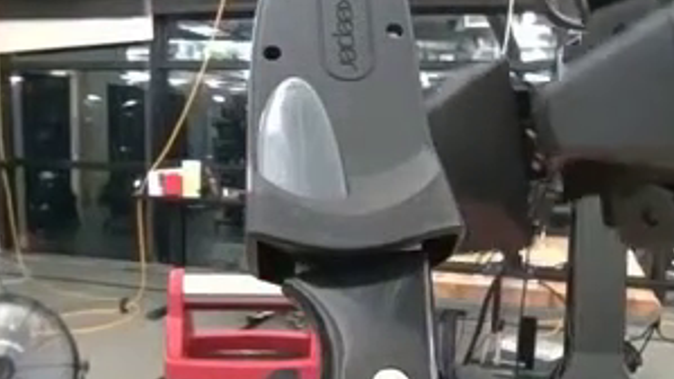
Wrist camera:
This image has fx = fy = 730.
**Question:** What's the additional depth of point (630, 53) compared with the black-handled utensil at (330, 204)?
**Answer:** 5 cm.

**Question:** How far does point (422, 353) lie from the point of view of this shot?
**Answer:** 11 cm.

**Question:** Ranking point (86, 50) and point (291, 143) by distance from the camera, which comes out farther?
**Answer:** Point (86, 50).

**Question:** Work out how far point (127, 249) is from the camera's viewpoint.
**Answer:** 525 cm.

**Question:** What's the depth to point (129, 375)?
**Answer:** 348 cm.

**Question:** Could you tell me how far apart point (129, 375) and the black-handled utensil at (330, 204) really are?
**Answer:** 363 cm.

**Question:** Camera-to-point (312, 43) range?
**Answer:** 14 cm.

